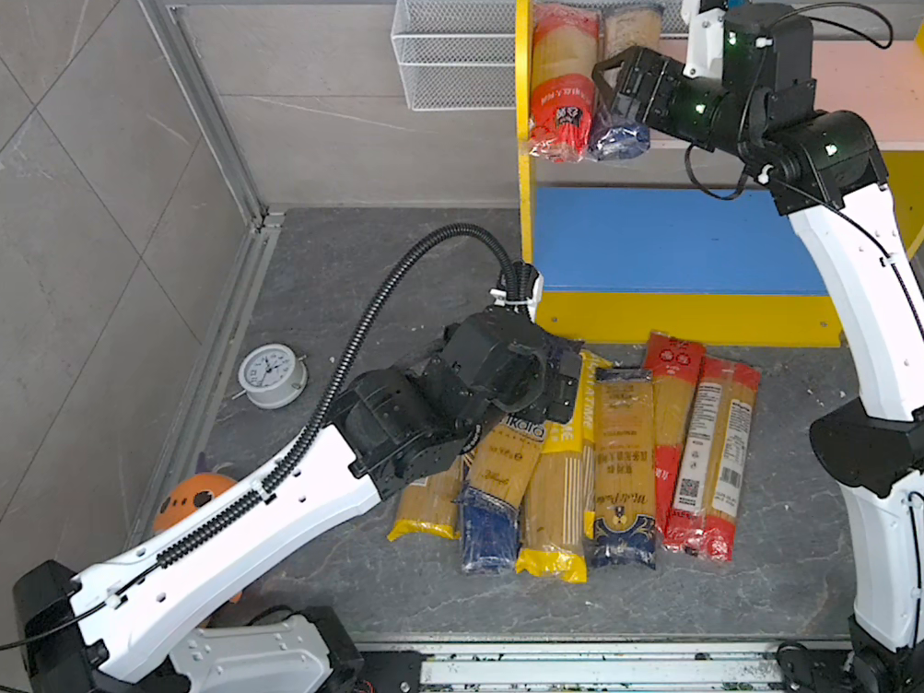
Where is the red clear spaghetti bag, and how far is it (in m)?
(566, 40), 0.802 m
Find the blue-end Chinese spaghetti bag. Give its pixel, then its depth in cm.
(626, 418), 91.9 cm
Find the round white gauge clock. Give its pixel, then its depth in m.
(269, 373), 0.969 m
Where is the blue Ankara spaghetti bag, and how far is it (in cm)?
(508, 452), 84.7 cm
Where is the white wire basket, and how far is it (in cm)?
(436, 30), 99.9 cm
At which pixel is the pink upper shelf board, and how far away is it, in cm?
(895, 85), 79.9 cm
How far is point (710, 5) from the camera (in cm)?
61.9
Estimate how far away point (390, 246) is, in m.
1.178
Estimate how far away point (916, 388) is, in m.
0.506
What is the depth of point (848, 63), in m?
0.836
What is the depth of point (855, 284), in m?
0.517
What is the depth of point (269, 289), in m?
1.118
